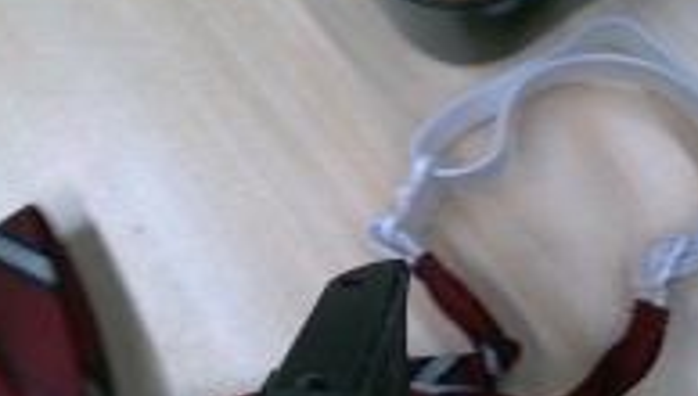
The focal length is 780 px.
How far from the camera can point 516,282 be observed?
150 millimetres

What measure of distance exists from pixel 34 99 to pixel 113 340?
0.178 feet

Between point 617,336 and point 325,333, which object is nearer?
point 325,333

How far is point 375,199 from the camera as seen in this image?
0.521 feet

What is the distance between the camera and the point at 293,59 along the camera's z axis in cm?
16.8

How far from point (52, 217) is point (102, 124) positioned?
0.02 meters

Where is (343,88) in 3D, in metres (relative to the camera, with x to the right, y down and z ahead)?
(0.000, -0.022, 0.165)

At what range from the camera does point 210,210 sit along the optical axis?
0.17 meters

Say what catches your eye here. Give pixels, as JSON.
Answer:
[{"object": "red cord", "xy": [606, 379]}]

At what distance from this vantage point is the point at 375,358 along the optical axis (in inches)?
3.12

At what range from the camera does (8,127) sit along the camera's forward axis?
18.0 centimetres

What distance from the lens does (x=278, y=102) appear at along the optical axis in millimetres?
167

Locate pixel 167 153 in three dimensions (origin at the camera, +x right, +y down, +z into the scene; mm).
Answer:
(-36, -9, 171)

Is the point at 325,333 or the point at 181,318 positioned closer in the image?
the point at 325,333

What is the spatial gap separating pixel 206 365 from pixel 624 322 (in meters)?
0.08

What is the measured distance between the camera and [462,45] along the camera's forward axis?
15.0cm

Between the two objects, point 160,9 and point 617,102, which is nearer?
point 617,102

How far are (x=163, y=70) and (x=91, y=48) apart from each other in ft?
0.06
